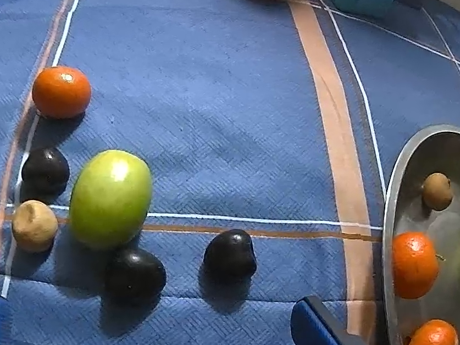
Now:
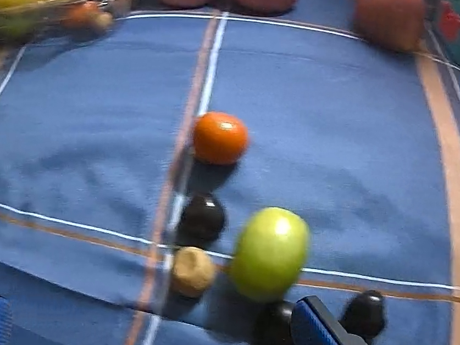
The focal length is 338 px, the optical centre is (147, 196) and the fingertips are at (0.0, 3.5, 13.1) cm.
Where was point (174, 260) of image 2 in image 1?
[15, 216]
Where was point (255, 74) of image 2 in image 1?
[109, 30]
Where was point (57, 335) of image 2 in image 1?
out of view
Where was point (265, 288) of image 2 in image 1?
[105, 235]
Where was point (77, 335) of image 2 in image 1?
out of view
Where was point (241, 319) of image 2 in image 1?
[91, 271]
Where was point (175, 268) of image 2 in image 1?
[15, 224]
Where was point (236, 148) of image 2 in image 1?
[77, 98]
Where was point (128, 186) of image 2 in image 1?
out of view
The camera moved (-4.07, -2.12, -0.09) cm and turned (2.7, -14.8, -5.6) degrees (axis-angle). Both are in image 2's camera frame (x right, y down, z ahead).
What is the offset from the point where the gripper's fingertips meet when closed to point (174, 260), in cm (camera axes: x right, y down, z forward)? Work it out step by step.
Same point in image 1: (15, 216)
Lens distortion: too large to triangulate
Depth ≈ 18.0 cm
Right of the camera = (x − centre x) × depth ÷ focal length = (174 − 147) × 18.0 ÷ 338 = 1.4 cm
Down from the camera = (y − centre y) × depth ÷ focal length = (260 − 196) × 18.0 ÷ 338 = 3.4 cm
From the fingertips = (right, down, depth) − fingertips = (1.4, 3.4, 18.0) − (0.0, 3.5, 13.1) = (1.4, -0.1, 4.9) cm
Is that point where the fingertips would close? no
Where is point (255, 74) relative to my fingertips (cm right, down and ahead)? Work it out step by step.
Same point in image 1: (109, 30)
Lens distortion: too large to triangulate
Depth ≈ 24.6 cm
Right of the camera ≈ 8.5 cm
Down from the camera ≈ -9.7 cm
From the fingertips = (right, down, depth) − fingertips = (8.5, -9.7, 24.6) − (0.0, 3.5, 13.1) = (8.5, -13.2, 11.5) cm
Is that point where the fingertips would close? no
